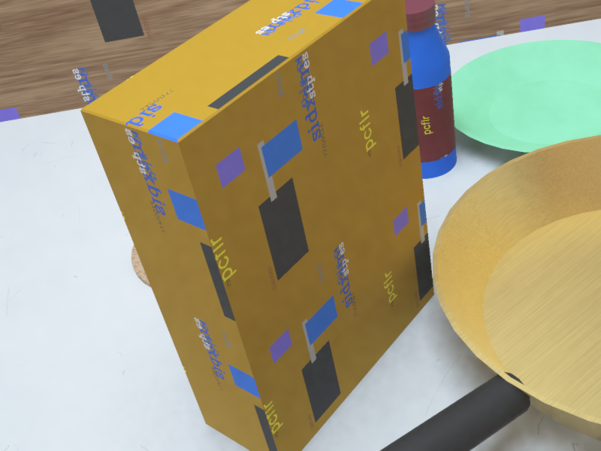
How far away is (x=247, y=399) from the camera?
39.4cm

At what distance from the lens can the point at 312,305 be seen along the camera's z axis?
0.395 m

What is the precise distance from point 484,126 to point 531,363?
23.8cm

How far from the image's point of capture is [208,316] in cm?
36.5

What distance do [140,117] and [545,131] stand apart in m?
0.391

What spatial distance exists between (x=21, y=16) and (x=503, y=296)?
2.582ft

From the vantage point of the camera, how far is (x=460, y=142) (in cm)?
62.6

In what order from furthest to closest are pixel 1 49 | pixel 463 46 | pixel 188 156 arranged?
1. pixel 1 49
2. pixel 463 46
3. pixel 188 156

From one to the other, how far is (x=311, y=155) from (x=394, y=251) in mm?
108

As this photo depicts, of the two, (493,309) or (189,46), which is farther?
(493,309)

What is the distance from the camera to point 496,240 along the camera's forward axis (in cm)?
51.1

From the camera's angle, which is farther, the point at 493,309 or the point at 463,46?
the point at 463,46

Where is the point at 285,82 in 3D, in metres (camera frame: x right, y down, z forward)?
(-0.006, -0.059, 0.330)

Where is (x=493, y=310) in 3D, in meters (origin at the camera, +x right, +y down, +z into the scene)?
(0.115, 0.051, 0.477)

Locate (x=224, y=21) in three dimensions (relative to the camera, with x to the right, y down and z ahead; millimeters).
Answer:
(-35, -94, 369)

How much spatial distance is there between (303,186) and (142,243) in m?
0.078

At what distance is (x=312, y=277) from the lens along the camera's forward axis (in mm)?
388

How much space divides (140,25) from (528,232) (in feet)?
2.223

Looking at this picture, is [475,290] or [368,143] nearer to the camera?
[368,143]

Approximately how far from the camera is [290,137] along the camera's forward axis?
1.126ft

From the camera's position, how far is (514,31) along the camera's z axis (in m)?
1.054

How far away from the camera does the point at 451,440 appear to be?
35.9 cm

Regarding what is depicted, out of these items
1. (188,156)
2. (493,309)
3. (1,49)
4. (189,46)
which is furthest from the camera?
(1,49)
